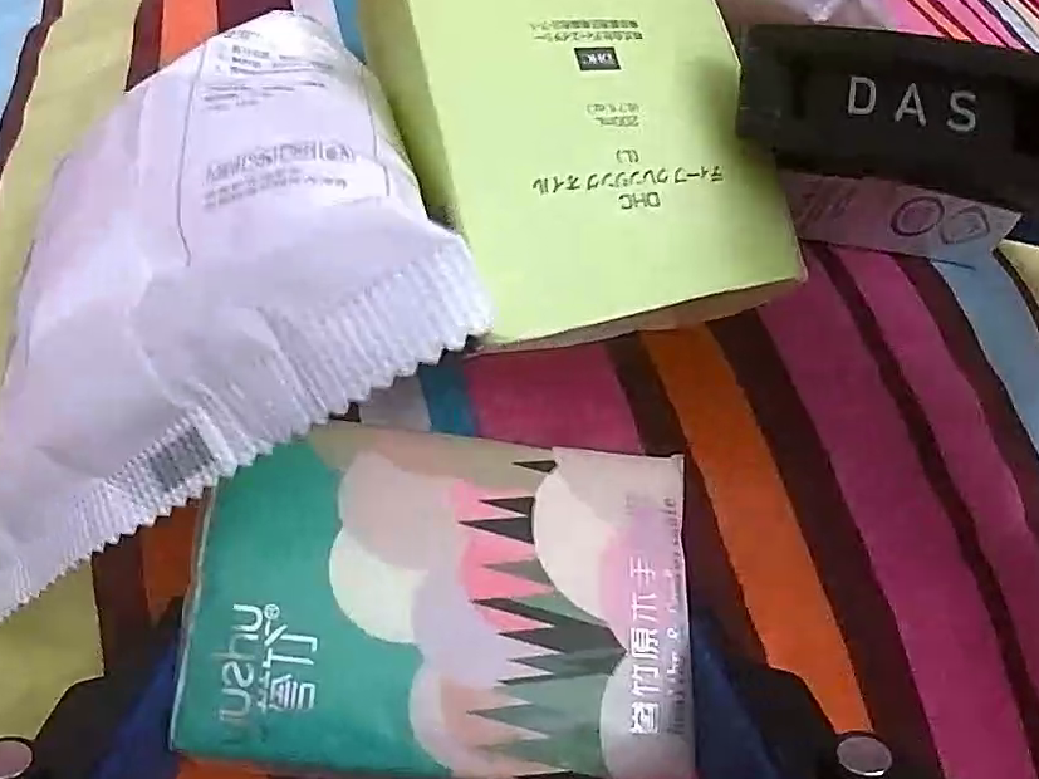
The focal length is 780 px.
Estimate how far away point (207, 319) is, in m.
0.089
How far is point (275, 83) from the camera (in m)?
0.105
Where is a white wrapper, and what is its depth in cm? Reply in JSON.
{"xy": [209, 282], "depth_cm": 9.0}
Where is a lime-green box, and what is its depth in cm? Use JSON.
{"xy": [572, 104], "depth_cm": 10.3}
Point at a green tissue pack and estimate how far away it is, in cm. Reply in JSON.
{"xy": [434, 608], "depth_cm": 9.7}
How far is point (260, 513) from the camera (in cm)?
10.3
